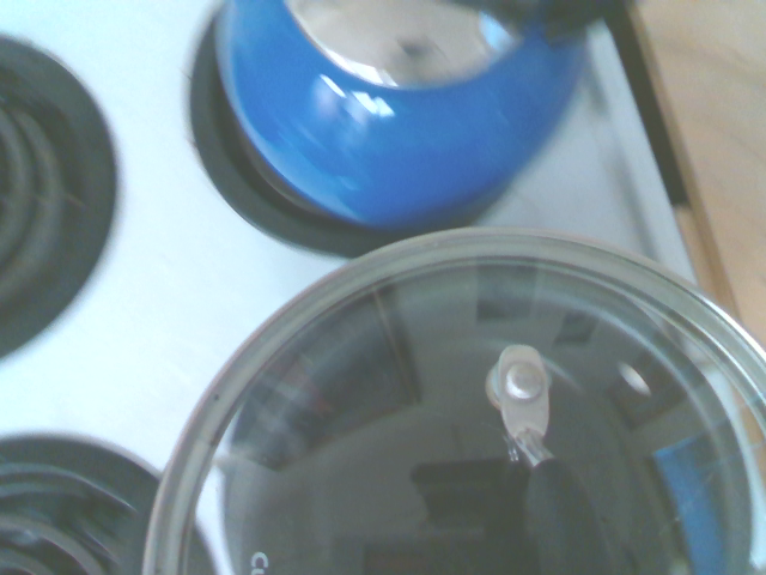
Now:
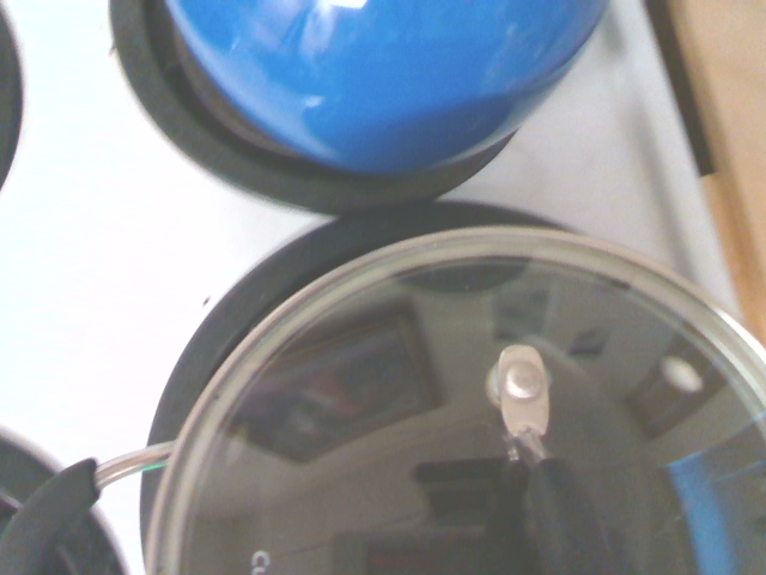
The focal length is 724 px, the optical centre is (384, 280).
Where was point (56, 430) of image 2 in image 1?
[158, 444]
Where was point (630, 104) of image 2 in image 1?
[612, 155]
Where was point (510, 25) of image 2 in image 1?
[494, 121]
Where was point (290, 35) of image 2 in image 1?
[328, 136]
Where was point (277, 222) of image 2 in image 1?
[324, 269]
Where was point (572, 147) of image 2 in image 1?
[565, 194]
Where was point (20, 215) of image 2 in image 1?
[123, 274]
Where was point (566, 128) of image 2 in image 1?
[559, 178]
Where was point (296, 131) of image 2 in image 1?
[336, 203]
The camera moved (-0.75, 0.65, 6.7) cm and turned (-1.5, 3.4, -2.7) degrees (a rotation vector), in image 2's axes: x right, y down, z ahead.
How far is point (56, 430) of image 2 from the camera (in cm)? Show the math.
Match in image 1: (158, 444)
Lens distortion: small
Without the rotation = (158, 444) rotated by (1.5, -3.4, 2.7) degrees = (104, 415)
Parallax in x = 104 − 56 = 48 px
Pixels from centre = 104 − 384 = -280 px
Depth = (focal length × move right − pixels from centre × move ahead) ÷ parallax = (724 × (-0.75) − (-280) × 6.7) ÷ 48 = (-543 − (-1876)) ÷ 48 = 1333 ÷ 48 = 27.8 cm
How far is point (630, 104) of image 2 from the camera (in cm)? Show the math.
Match in image 1: (612, 155)
Lens distortion: small
Without the rotation = (612, 155) rotated by (1.5, -3.4, 2.7) degrees = (573, 147)
Parallax in x = 573 − 630 = -57 px
Pixels from centre = 573 − 384 = 189 px
Depth = (focal length × move right − pixels from centre × move ahead) ÷ parallax = (724 × (-0.75) − 189 × 6.7) ÷ (-57) = (-543 − 1266.3) ÷ (-57) = -1809.3 ÷ (-57) = 31.7 cm
